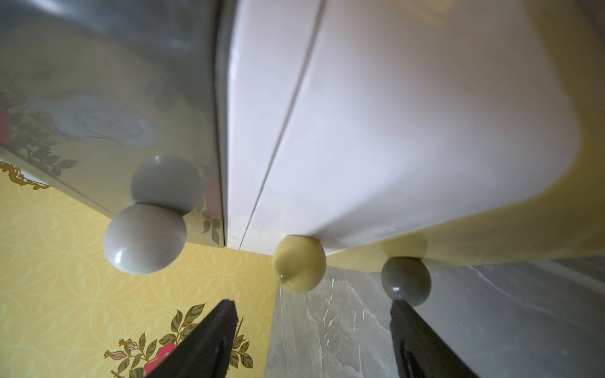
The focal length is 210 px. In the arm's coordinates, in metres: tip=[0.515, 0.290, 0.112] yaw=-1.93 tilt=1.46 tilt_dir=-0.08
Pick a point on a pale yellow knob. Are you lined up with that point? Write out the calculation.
Pale yellow knob: pixel (299, 257)
Spot straight below the gripper: (481, 339)
Offset right in the image: about -0.001 m
Offset up in the image: about 0.024 m
Image right, in the arm's axes = (cos(yaw), sin(yaw)) = (cos(-1.93), sin(-1.93)) = (-0.352, -0.936)
Image up, in the arm's axes = (-sin(yaw), cos(yaw)) = (0.936, -0.352)
Move = offset right * image right + offset up * image up = -0.001 * (-0.352, -0.936) + 0.024 * (0.936, -0.352) = (0.023, -0.008) m
Goal = tip + move = (0.515, 0.290) + (0.023, -0.008) = (0.538, 0.282) m
Distance to move = sqrt(0.023^2 + (-0.008)^2) = 0.024 m
Lined up (within 0.02 m)? 0.024 >= 0.02, so no
